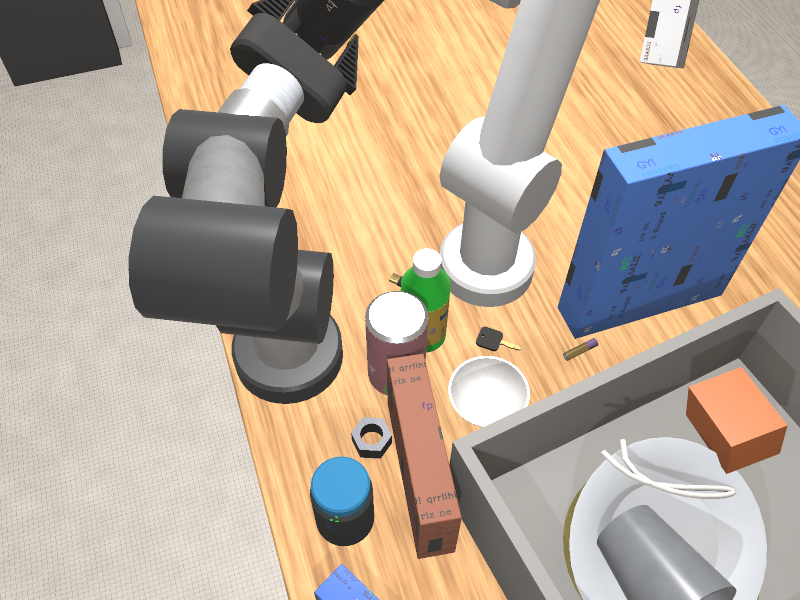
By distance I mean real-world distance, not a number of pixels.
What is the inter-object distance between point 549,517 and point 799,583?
0.818 ft

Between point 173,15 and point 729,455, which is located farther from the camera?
point 173,15

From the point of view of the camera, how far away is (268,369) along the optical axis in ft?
2.91

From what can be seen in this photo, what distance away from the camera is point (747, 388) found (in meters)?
0.76

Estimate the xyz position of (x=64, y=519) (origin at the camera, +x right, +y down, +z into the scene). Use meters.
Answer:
(-0.643, 0.421, 1.522)

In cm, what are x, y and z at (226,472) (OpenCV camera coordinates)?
(-34.5, 34.3, 158.0)

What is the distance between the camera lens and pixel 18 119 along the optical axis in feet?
7.11

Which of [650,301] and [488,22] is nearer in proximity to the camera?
[650,301]

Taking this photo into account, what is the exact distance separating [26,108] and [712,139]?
1.99 metres

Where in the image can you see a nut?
(371,427)

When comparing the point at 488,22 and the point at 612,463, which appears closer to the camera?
the point at 612,463

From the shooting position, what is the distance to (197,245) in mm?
573

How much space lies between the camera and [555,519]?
32.37 inches

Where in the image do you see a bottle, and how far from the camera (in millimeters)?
[430,293], 855 millimeters

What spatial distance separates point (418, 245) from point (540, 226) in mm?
166

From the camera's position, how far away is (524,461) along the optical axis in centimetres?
85.0

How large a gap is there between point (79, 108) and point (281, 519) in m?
1.74

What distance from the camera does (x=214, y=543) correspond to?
1.50 meters

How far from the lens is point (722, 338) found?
33.47 inches
